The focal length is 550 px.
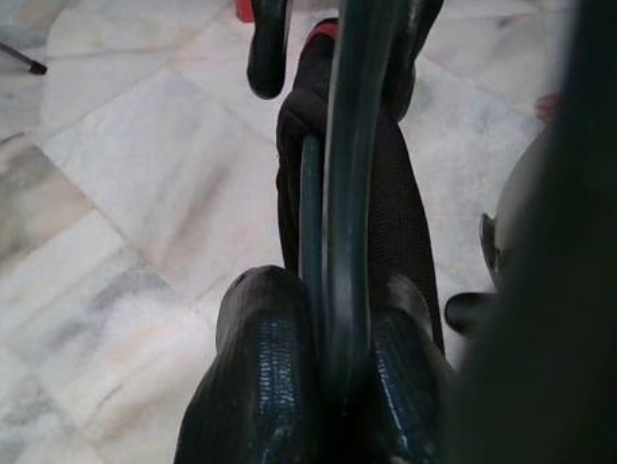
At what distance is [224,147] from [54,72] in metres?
0.480

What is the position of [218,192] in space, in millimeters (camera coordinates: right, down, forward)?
(-166, -72, 980)

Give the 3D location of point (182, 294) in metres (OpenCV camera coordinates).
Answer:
(-0.218, 0.108, 0.918)

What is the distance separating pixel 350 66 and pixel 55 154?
1.147 m

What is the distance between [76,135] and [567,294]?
1.154 metres

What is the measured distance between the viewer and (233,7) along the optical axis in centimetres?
115.2

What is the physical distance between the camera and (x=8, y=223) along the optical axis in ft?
3.390

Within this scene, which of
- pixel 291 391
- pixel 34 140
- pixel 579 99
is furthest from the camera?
pixel 34 140

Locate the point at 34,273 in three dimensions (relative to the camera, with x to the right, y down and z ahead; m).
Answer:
(-0.517, 0.078, 0.983)

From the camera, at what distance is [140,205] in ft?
3.271

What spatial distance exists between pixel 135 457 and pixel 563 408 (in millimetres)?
882

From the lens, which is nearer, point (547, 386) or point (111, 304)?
point (547, 386)

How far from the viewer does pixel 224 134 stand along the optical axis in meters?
1.026

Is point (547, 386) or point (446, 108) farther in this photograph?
point (446, 108)

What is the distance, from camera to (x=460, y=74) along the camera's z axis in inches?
39.40

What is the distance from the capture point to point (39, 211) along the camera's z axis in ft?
3.385

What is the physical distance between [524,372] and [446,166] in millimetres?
892

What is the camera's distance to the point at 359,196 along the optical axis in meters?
0.075

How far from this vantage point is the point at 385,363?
7.3 cm

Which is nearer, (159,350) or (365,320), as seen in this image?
(365,320)

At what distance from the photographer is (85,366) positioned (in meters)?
0.898

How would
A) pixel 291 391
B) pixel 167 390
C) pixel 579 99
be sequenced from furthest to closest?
1. pixel 167 390
2. pixel 579 99
3. pixel 291 391

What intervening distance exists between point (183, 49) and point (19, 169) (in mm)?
424
